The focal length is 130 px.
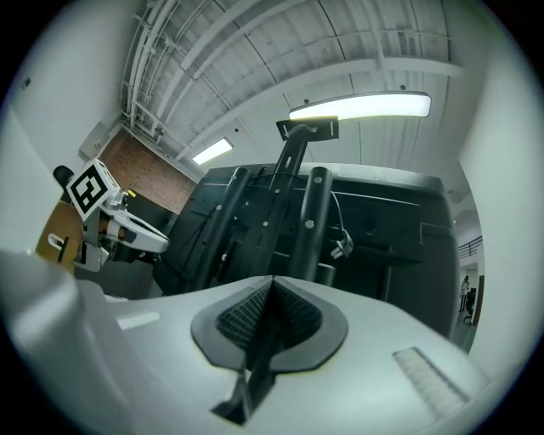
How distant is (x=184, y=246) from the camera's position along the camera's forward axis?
46.5cm

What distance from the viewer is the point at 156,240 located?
164mm

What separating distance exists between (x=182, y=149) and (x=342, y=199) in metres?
3.604

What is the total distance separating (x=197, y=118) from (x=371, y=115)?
93.79 inches

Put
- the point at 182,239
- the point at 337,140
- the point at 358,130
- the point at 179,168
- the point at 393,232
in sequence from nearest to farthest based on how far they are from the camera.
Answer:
the point at 393,232
the point at 182,239
the point at 358,130
the point at 337,140
the point at 179,168

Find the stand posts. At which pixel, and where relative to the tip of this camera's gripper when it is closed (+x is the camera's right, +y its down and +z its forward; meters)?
[310,217], offset (0.068, -0.049, 0.106)

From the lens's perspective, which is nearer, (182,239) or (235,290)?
(235,290)

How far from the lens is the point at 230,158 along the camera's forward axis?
242.7 centimetres

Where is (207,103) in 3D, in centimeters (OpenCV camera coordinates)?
(-95.8, -160.9, 136.0)

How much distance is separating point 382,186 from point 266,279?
42.3 cm

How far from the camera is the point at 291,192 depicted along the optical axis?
30.3 centimetres

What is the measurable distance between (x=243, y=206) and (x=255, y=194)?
0.157 ft

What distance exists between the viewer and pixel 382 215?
0.699 ft

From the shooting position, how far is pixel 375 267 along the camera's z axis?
0.234 metres

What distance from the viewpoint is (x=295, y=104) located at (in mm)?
1166

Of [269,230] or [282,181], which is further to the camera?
[282,181]

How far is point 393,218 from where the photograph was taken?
0.661 ft

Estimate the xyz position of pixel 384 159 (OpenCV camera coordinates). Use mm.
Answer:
(1519, -770, 1357)
